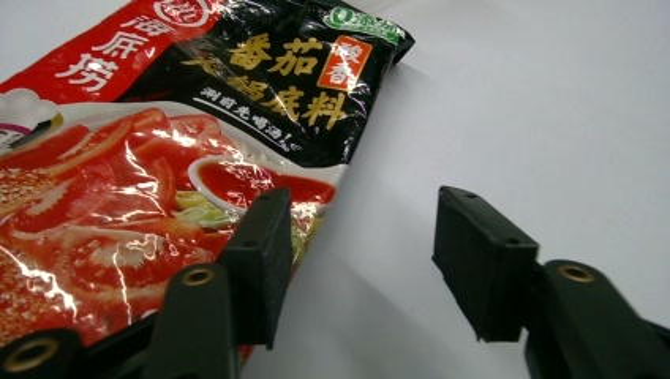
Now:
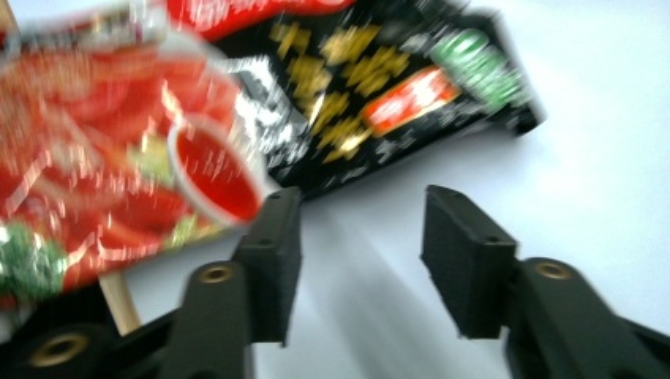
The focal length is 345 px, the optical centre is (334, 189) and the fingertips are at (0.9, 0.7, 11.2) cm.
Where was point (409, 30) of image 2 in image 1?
[295, 20]
